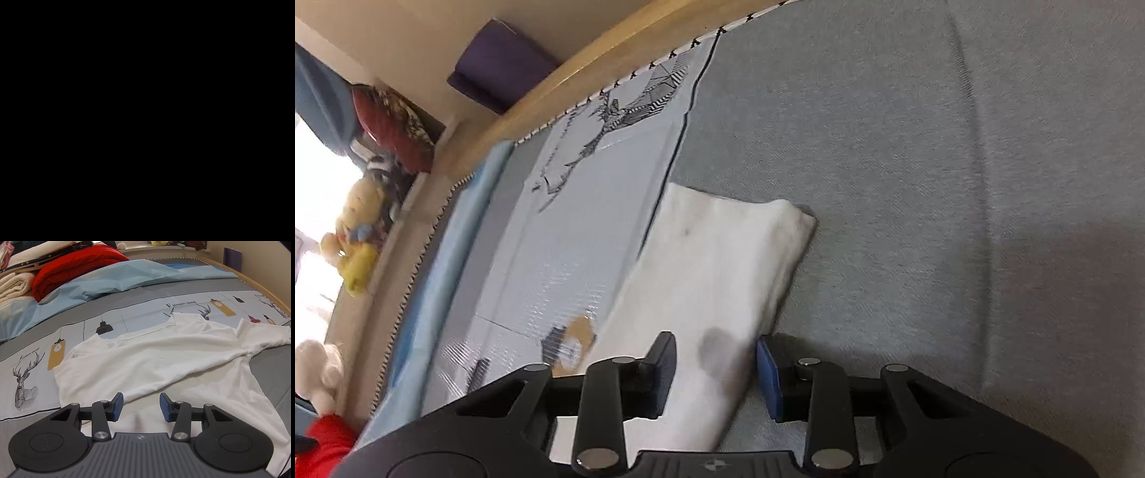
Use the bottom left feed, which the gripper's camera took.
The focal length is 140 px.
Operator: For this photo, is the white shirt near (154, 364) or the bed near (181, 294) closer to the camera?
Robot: The white shirt.
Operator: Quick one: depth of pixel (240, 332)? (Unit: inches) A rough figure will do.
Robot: Approx. 14 inches.
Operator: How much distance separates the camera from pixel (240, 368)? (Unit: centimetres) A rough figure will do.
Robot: Approx. 27 centimetres.
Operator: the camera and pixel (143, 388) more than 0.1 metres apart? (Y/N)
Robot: Y.
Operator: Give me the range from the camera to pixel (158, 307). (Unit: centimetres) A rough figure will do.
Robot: Approx. 45 centimetres.
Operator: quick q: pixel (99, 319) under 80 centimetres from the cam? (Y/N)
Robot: Y.
